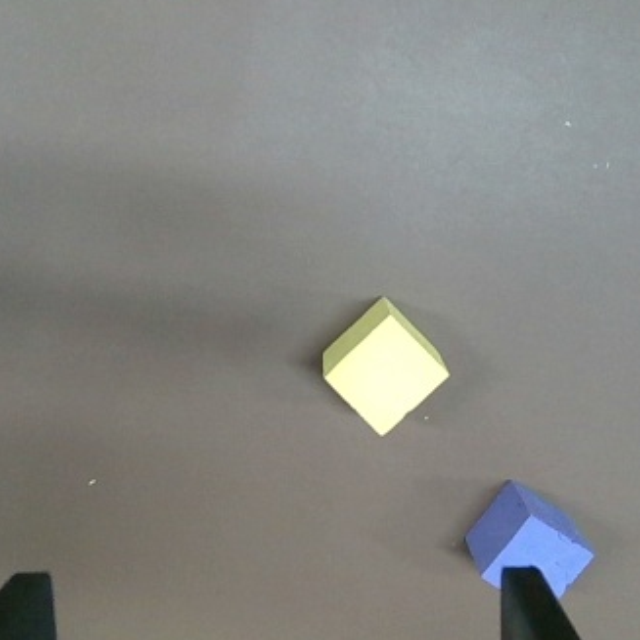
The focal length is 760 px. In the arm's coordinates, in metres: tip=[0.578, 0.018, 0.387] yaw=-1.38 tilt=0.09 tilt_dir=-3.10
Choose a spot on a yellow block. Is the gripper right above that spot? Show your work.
Yellow block: pixel (384, 366)
Spot straight below the gripper: (315, 275)
Gap right in the image ≈ 0.046 m
Gap up in the image ≈ -0.052 m
Image right, in the arm's axes = (cos(yaw), sin(yaw)) = (cos(-1.38), sin(-1.38)) = (0.190, -0.982)
Image up, in the arm's axes = (-sin(yaw), cos(yaw)) = (0.982, 0.190)
Move = gap right × image right + gap up × image up = 0.046 × (0.190, -0.982) + (-0.052) × (0.982, 0.190) = (-0.042, -0.055) m
Target = tip + move = (0.578, 0.018) + (-0.042, -0.055) = (0.536, -0.037) m
Distance to move = √((-0.042)² + (-0.055)²) = 0.069 m
Lined up (within 0.02 m)? 0.069 ≥ 0.02, so no
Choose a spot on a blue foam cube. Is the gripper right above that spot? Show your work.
Blue foam cube: pixel (523, 529)
Spot straight below the gripper: (315, 275)
Gap right in the image ≈ 0.145 m
Gap up in the image ≈ -0.172 m
Image right, in the arm's axes = (cos(yaw), sin(yaw)) = (cos(-1.38), sin(-1.38)) = (0.190, -0.982)
Image up, in the arm's axes = (-sin(yaw), cos(yaw)) = (0.982, 0.190)
Move = gap right × image right + gap up × image up = 0.145 × (0.190, -0.982) + (-0.172) × (0.982, 0.190) = (-0.141, -0.175) m
Target = tip + move = (0.578, 0.018) + (-0.141, -0.175) = (0.437, -0.157) m
Distance to move = √((-0.141)² + (-0.175)²) = 0.225 m
Lined up (within 0.02 m)? 0.225 ≥ 0.02, so no
